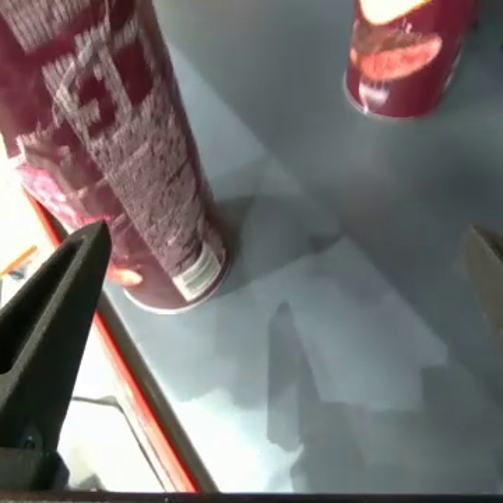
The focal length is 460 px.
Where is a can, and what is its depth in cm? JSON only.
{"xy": [408, 32], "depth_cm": 23.2}
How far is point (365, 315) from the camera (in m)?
0.251
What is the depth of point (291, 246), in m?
0.271
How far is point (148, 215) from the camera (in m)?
0.174
